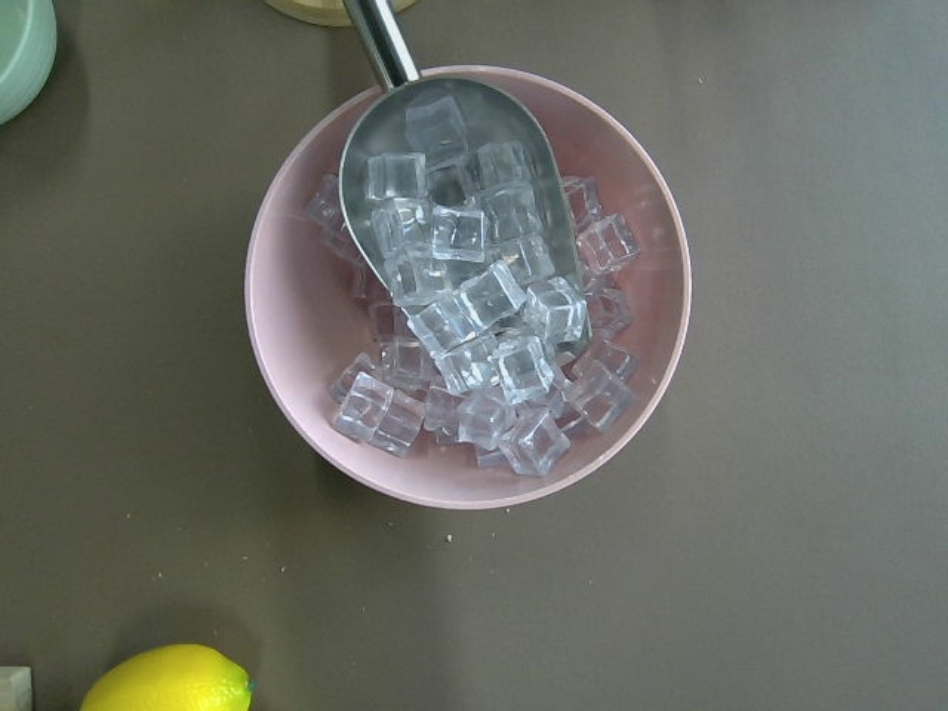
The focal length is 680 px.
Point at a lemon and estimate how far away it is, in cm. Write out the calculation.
Position in the image: (168, 679)
Edges: (102, 676), (248, 676)
Size in pixels = 248 - 102 = 146 px
Real size: about 7.4 cm
Depth = focal length * real size / size in pixels = 680 * 7.4 / 146 = 34.5 cm
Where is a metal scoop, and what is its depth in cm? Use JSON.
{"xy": [371, 139], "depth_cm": 30.9}
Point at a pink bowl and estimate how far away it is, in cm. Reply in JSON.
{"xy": [286, 379], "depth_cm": 31.8}
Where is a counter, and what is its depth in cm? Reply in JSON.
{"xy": [800, 594], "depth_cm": 38.9}
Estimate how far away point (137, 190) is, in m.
0.415
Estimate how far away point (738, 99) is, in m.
0.406
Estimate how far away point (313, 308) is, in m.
0.356
